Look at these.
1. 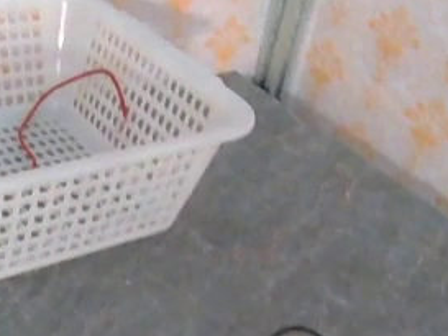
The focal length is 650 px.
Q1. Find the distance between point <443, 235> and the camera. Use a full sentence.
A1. From the viewpoint of this photo, point <443, 235> is 55.2 centimeters away.

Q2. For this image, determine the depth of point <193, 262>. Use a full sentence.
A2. Along the camera's viewing axis, point <193, 262> is 45.6 centimeters out.

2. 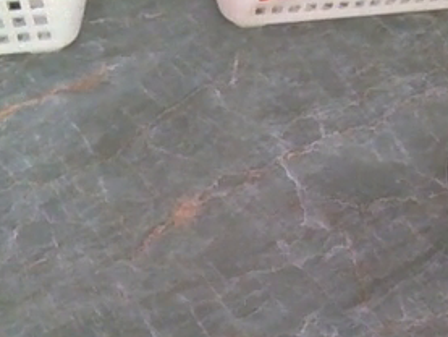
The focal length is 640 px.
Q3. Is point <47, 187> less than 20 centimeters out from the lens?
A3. No

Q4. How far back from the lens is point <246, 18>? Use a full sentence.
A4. The photo places point <246, 18> at a depth of 39.3 centimeters.

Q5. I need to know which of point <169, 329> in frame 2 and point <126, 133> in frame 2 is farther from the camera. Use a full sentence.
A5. Of point <169, 329> in frame 2 and point <126, 133> in frame 2, the one farther from the camera is point <126, 133> in frame 2.

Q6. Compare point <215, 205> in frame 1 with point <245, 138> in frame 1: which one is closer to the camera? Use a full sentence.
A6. Of point <245, 138> in frame 1 and point <215, 205> in frame 1, the one nearer the lens is point <215, 205> in frame 1.

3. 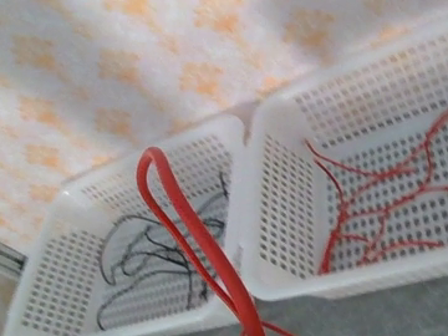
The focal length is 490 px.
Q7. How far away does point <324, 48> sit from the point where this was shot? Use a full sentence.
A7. The depth of point <324, 48> is 53.2 centimeters.

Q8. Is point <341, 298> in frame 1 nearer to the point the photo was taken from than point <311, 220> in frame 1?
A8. Yes

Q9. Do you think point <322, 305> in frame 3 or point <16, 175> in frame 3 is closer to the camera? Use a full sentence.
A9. Between point <322, 305> in frame 3 and point <16, 175> in frame 3, the lens is nearest to point <322, 305> in frame 3.

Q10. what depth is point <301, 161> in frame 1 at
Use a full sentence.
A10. Seen from the camera, point <301, 161> in frame 1 lies at a depth of 60.9 centimeters.

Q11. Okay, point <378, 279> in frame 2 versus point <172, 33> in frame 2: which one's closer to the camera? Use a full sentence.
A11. Of point <378, 279> in frame 2 and point <172, 33> in frame 2, the shallower in depth is point <378, 279> in frame 2.

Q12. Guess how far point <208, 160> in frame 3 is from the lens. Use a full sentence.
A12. From where the picture was taken, point <208, 160> in frame 3 is about 66.2 centimeters away.

